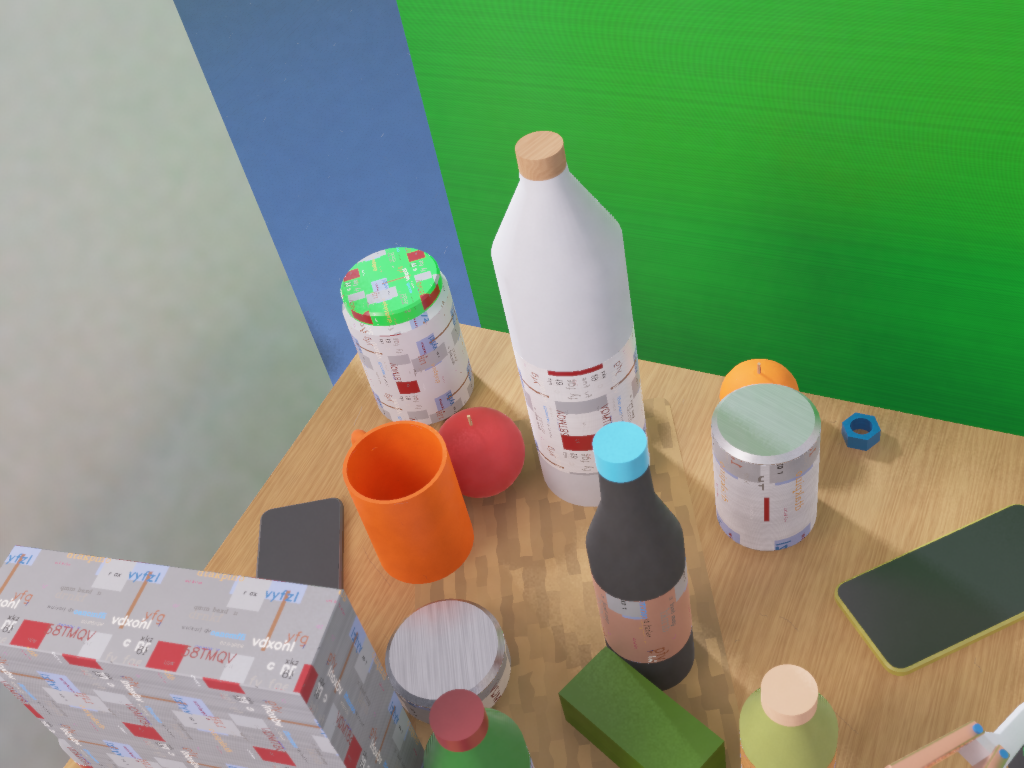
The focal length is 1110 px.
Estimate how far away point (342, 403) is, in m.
1.00
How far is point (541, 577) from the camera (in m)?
0.84
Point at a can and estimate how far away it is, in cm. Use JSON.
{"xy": [447, 655], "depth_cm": 76.7}
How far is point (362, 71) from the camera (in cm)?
296.5
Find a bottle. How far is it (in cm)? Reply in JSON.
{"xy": [639, 562], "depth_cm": 65.6}
